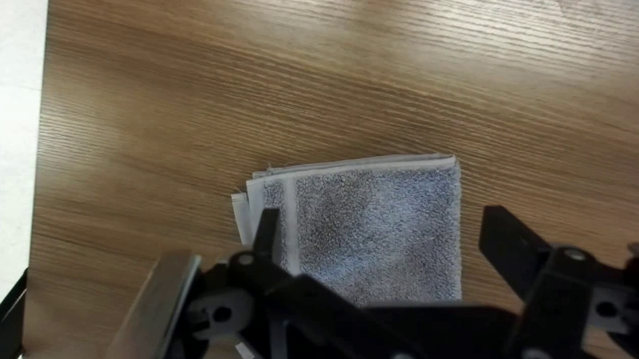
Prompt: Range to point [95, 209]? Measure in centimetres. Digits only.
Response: 34.1

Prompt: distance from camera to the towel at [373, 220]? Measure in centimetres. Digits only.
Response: 31.2

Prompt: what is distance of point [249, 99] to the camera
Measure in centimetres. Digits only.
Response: 31.3

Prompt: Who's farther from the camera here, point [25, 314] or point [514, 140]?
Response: point [25, 314]

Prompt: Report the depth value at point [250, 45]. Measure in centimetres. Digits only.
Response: 30.4

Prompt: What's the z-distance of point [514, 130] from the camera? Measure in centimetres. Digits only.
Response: 30.2

